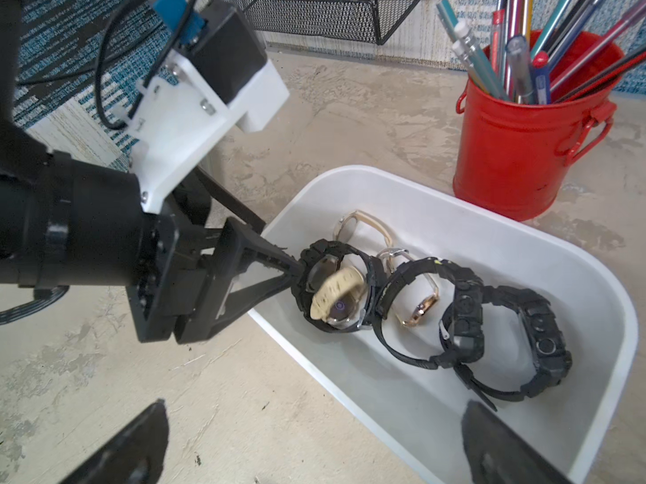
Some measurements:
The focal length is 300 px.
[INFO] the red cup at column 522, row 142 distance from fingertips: 24.1 cm
